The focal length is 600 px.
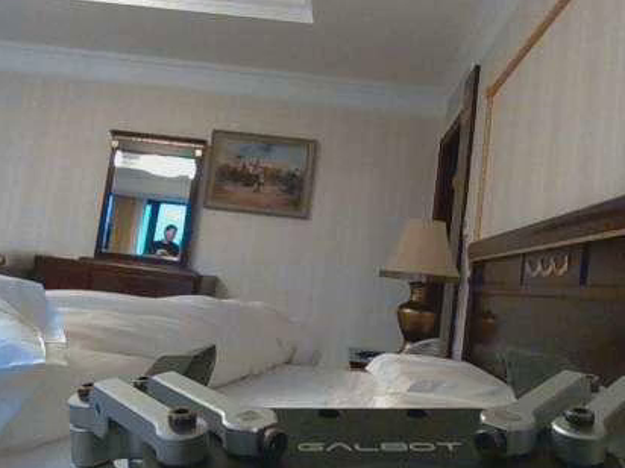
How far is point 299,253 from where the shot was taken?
170.17 inches

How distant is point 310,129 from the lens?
4.394m

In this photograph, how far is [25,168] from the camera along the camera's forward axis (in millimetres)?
4447

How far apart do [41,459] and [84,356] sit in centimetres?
30.4

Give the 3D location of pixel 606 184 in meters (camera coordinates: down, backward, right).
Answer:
(-0.123, -1.430, 0.721)

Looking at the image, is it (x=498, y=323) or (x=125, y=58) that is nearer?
(x=498, y=323)

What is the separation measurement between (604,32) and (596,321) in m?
0.786

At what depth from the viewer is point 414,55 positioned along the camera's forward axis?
381.9 centimetres

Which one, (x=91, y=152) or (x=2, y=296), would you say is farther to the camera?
(x=91, y=152)

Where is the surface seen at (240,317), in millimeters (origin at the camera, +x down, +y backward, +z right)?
(267, -1920, -230)

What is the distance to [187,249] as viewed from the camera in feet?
14.211

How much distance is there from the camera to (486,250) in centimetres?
235.1

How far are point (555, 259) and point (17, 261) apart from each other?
11.047ft

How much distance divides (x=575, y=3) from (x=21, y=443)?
1.864m

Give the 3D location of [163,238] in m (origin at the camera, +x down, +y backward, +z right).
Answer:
(0.032, -4.348, -1.082)

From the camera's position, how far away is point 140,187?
4.378m

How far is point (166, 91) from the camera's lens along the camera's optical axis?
4457 millimetres

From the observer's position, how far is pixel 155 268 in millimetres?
3896

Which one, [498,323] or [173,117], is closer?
[498,323]

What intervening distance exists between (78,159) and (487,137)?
9.984ft

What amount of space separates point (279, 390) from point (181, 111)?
10.126 feet

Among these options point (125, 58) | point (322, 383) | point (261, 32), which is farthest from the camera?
point (125, 58)

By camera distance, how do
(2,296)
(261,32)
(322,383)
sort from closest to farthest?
1. (2,296)
2. (322,383)
3. (261,32)
